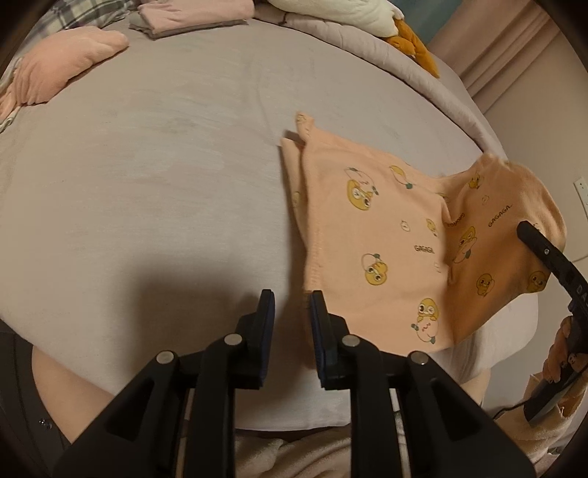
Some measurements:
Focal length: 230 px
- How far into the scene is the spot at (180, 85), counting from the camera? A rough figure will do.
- around 21 centimeters
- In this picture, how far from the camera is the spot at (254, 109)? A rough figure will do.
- around 23 centimeters
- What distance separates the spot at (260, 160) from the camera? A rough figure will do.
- around 20 centimeters
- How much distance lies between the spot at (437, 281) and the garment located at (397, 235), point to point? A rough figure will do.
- around 7 centimeters
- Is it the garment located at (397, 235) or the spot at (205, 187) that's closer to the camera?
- the spot at (205, 187)
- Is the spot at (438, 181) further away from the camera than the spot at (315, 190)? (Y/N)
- Y
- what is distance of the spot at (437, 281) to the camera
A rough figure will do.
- around 20 centimeters
